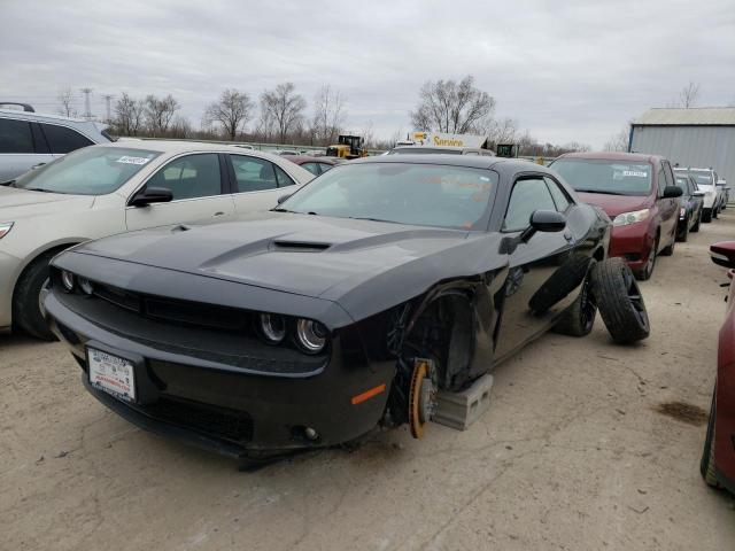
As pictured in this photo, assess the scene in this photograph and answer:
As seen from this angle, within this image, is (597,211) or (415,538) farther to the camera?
(597,211)

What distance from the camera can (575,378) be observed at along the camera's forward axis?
12.8ft

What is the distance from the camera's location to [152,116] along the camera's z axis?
183 ft

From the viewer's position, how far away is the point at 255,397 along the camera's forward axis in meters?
1.96

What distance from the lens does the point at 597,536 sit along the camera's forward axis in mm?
2227

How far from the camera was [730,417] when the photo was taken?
2.20 meters

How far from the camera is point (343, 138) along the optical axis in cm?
3559

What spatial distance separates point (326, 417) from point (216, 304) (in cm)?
56

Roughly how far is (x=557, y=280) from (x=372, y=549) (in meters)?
2.34

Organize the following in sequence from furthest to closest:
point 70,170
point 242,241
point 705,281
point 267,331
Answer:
1. point 705,281
2. point 70,170
3. point 242,241
4. point 267,331

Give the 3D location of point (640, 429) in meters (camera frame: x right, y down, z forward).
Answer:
(1.54, 0.87, 3.16)

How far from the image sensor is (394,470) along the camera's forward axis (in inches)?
104

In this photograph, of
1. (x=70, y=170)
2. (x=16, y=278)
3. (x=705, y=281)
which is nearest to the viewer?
(x=16, y=278)

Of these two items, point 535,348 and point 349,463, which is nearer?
point 349,463

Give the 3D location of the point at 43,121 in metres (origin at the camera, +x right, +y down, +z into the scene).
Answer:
(-3.96, -1.89, 6.84)

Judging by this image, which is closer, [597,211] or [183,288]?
[183,288]

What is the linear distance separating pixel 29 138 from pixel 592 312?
6.61 m

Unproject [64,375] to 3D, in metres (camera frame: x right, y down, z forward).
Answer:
(-1.93, 0.64, 3.58)

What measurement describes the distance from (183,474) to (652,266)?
7193 mm

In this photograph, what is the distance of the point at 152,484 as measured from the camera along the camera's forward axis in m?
2.47

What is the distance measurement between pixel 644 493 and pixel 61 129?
726 centimetres

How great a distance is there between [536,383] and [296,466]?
6.07ft

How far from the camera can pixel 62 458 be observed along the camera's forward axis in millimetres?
2660
